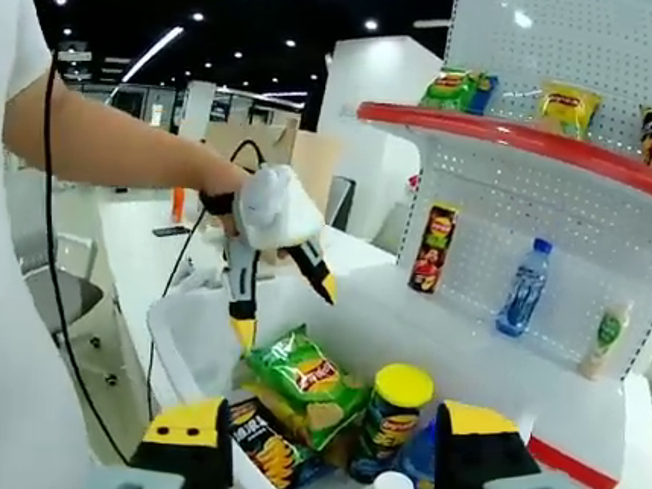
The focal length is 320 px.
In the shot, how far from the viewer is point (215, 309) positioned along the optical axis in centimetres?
42.4

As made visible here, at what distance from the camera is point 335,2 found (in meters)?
2.60

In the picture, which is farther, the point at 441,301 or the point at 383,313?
the point at 441,301

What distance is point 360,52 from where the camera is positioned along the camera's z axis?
3.14 meters

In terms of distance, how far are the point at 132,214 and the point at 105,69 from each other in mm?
5925

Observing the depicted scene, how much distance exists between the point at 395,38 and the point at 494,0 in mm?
2713

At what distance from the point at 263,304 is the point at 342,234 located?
1.20 m

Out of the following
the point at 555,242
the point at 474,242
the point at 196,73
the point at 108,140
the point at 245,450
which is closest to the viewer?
the point at 108,140

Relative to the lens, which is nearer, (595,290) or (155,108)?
(595,290)

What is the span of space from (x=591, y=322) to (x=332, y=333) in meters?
0.56

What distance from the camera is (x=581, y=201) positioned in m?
0.52

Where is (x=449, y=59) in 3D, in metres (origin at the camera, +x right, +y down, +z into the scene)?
(0.327, -0.504, 0.719)

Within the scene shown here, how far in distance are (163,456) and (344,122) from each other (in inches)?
143.77

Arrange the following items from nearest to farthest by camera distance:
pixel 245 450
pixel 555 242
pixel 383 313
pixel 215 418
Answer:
1. pixel 215 418
2. pixel 245 450
3. pixel 383 313
4. pixel 555 242

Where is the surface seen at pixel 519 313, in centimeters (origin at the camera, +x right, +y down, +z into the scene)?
(38.9, 14.0, 55.5)

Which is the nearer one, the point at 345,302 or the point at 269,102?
the point at 345,302

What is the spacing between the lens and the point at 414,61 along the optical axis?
2.89 meters

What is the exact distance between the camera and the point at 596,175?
0.959 feet

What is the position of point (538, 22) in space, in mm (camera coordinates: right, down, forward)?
(515, -557, 515)

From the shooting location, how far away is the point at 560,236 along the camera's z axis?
1.847 feet

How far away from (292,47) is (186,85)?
9.996ft

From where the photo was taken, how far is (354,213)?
11.014 ft

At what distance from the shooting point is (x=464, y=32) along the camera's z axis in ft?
2.20
